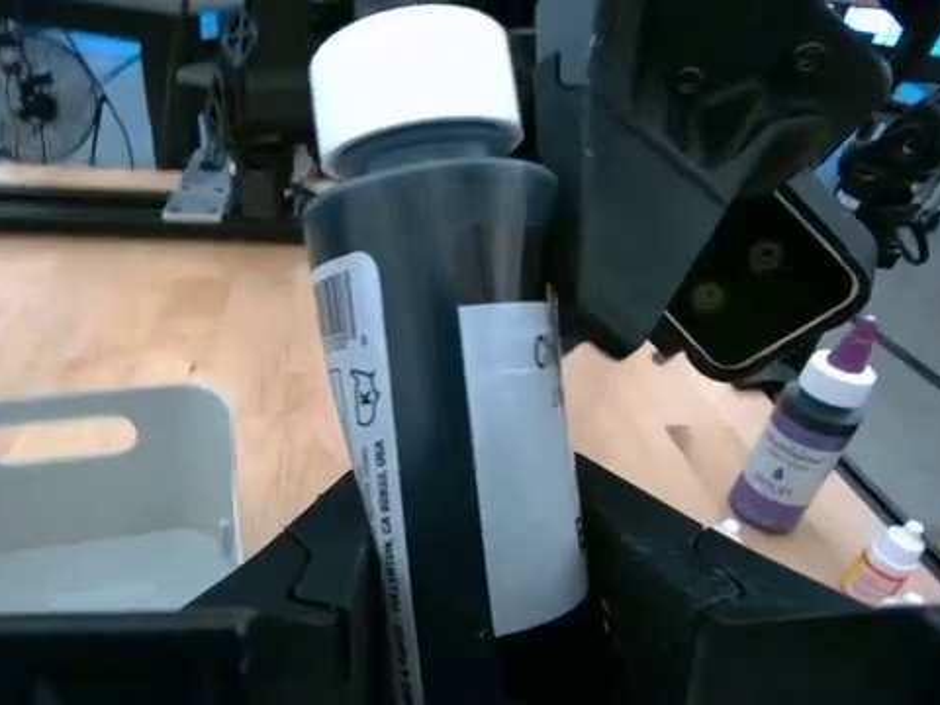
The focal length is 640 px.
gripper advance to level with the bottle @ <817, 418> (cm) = 17
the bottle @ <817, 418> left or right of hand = right
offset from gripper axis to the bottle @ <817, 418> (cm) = right 18, then down 7
